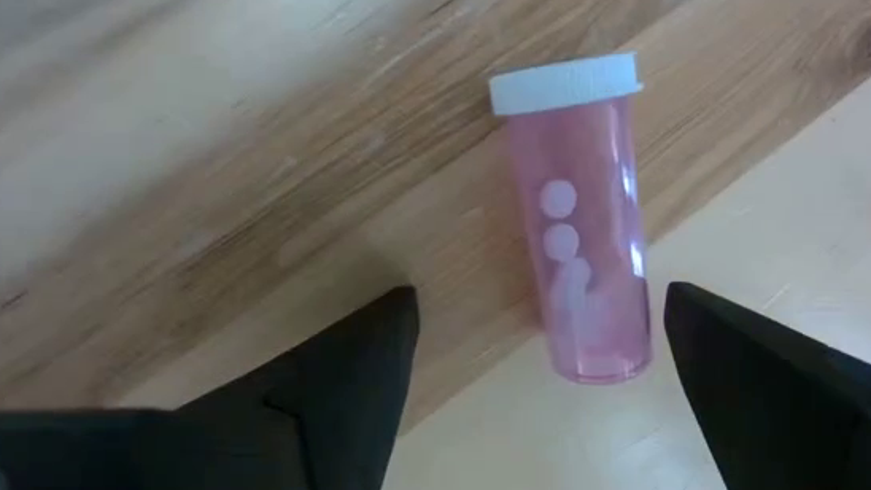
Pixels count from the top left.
vertical offset, wrist-cam image, gripper line to the pink medicine bottle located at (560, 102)
(in cm) Answer: up 4.3
